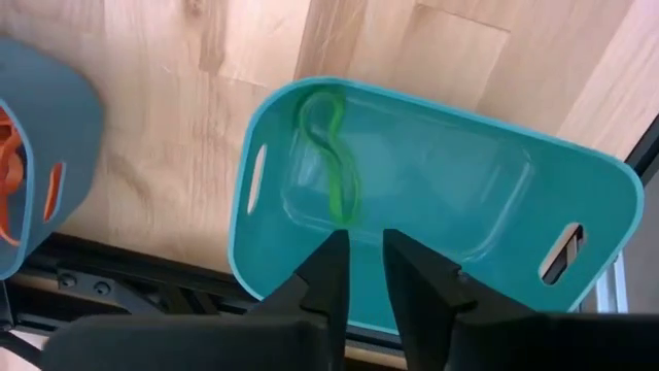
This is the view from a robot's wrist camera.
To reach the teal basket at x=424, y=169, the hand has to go right.
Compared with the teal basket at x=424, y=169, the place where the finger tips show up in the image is lower.
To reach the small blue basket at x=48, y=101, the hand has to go left.
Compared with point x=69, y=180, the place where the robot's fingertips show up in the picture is lower.
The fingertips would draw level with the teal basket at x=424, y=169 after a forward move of 80 mm.
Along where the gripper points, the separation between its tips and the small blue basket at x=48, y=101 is 49 mm.
